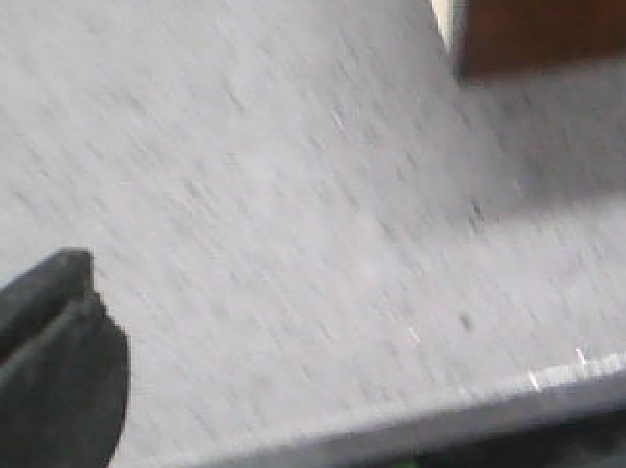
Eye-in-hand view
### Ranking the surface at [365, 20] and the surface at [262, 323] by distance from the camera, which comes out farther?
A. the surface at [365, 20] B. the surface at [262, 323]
A. the surface at [365, 20]

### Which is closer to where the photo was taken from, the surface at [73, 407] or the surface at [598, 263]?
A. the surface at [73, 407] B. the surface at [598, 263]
A. the surface at [73, 407]

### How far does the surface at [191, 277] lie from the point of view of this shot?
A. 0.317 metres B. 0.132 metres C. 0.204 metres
A. 0.317 metres

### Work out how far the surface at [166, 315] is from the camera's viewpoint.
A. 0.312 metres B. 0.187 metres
A. 0.312 metres

